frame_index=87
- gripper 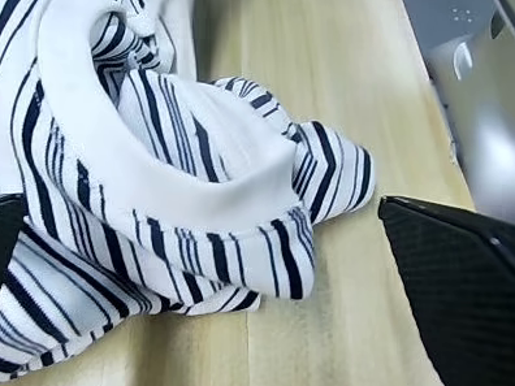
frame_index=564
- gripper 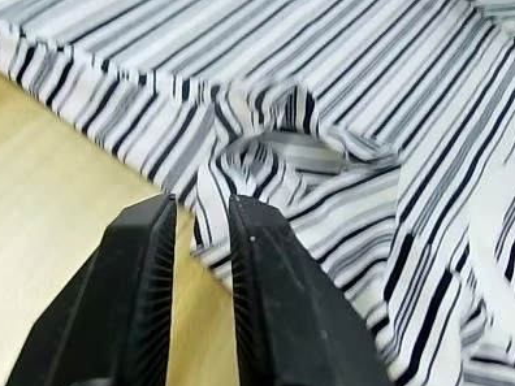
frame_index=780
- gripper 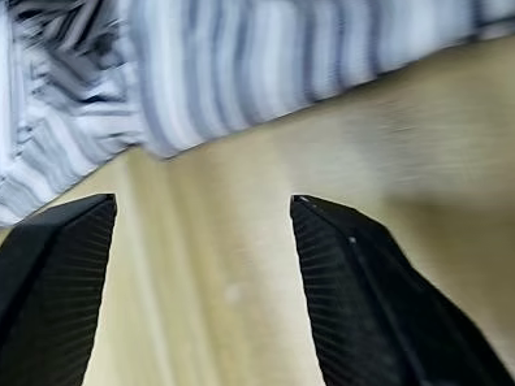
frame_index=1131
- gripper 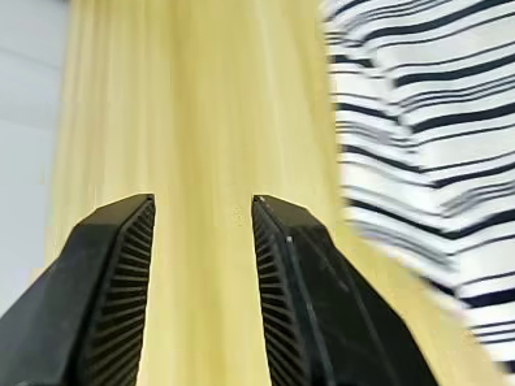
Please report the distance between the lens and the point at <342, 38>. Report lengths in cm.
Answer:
21.9
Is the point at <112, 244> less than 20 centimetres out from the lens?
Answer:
yep
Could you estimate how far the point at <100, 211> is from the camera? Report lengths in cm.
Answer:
7.9
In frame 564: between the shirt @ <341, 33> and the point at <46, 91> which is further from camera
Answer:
shirt @ <341, 33>
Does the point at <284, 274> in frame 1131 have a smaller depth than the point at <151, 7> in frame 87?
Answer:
yep
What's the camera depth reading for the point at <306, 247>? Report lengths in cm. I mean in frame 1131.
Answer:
7.0
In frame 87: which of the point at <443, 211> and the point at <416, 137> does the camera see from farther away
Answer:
point at <416, 137>
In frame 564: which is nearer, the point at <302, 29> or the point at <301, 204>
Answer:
point at <301, 204>
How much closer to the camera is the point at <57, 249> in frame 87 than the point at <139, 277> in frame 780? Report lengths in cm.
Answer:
3.9
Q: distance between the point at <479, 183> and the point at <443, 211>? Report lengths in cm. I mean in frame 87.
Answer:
13.3
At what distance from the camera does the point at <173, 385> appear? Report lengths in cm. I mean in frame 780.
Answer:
14.9
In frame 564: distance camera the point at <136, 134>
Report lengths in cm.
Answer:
16.2
